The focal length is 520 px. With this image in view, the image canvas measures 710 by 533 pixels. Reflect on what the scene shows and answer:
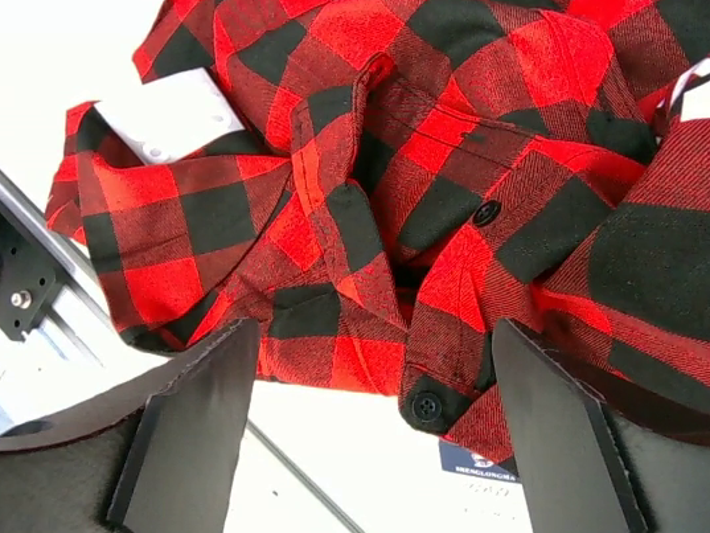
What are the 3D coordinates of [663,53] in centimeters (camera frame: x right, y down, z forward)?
(14.4, -10.0, 23.2)

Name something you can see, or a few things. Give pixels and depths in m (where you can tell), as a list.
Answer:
- red-and-black shirt (454,138): 0.249 m
- paper label (480,460)

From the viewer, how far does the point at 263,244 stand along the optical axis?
28.3 cm

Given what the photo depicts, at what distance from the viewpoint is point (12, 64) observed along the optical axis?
44.2 centimetres

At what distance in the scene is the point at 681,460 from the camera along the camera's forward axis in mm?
56

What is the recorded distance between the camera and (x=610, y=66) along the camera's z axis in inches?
8.94

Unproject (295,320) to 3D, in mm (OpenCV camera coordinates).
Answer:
(-32, 29, 279)

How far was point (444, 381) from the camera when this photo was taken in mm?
216

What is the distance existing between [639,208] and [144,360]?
0.329 metres

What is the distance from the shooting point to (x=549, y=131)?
0.228m

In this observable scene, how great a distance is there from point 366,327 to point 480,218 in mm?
95

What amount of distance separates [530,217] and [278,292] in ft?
0.460

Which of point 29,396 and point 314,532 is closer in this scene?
point 314,532

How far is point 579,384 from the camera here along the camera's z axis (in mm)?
91

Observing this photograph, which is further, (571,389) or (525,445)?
(525,445)

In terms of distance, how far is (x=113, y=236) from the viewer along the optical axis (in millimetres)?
286

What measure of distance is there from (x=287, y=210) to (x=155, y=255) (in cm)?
7.9

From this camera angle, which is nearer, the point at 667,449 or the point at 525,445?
the point at 667,449
